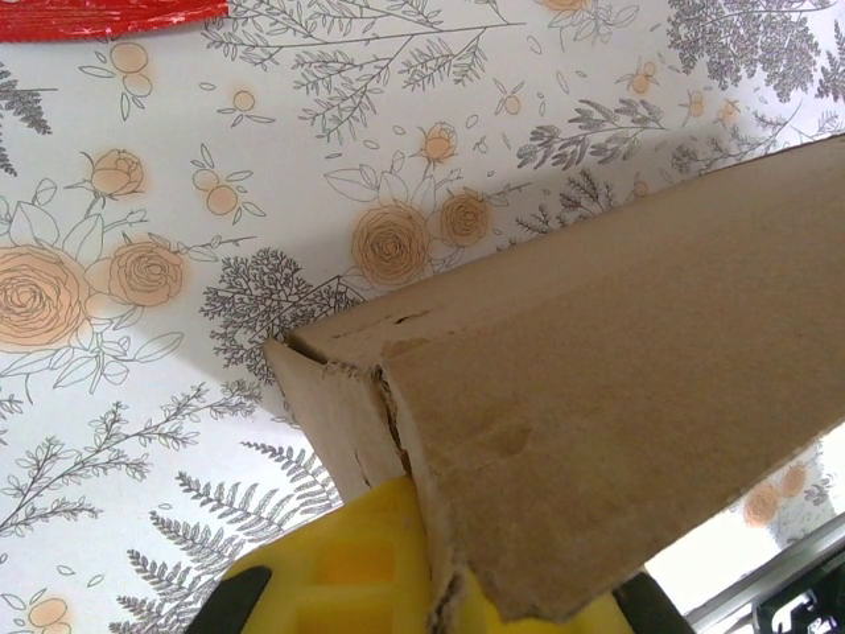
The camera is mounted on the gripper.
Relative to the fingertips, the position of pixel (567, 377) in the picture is higher.
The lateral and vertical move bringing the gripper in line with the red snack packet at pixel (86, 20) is 4.9 inches to the left and 3.5 inches up.
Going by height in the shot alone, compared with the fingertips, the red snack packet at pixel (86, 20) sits higher.
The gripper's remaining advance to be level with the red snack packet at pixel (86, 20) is 5.5 inches.
